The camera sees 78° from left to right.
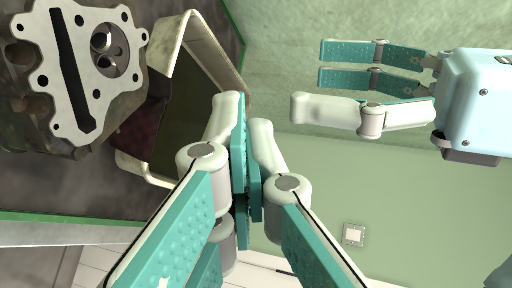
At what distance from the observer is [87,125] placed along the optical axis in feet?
0.89

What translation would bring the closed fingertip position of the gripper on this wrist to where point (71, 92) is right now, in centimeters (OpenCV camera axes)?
(-14.5, -4.6, 12.5)

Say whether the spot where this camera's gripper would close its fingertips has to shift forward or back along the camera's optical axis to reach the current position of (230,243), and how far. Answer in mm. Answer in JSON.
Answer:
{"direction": "back", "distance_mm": 31}

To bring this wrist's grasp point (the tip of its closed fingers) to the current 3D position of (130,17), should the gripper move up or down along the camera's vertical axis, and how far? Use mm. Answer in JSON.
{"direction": "up", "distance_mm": 120}

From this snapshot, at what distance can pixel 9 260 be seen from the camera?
1.27 meters

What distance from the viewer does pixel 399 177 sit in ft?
4.34

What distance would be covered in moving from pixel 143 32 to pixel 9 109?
0.443 ft

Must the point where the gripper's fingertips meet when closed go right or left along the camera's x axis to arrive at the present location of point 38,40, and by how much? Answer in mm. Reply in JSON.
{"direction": "left", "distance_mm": 141}

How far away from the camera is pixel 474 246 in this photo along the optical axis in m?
1.19

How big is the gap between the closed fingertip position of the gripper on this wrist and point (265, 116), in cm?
120.2

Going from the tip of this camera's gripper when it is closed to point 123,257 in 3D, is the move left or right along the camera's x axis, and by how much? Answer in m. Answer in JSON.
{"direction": "left", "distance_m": 0.020}

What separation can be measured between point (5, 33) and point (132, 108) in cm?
13.1

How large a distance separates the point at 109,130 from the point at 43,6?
115 millimetres

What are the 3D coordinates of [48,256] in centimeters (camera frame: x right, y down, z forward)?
(-94.3, 51.1, 144.3)

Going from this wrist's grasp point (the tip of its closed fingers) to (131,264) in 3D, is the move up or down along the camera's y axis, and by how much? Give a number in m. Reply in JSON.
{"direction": "down", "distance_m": 0.017}

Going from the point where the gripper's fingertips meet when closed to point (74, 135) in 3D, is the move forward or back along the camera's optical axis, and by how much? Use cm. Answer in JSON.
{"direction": "forward", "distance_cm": 11.7}

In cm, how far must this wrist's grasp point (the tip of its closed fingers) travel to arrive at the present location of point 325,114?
8.5

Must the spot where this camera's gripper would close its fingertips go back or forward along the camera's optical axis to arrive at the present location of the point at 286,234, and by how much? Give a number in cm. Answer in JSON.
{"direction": "back", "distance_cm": 4.2}

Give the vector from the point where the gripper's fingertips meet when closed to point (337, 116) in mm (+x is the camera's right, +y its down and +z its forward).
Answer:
(55, -21, 63)

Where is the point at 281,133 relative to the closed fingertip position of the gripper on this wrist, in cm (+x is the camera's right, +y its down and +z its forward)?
(12.5, -5.4, 137.6)
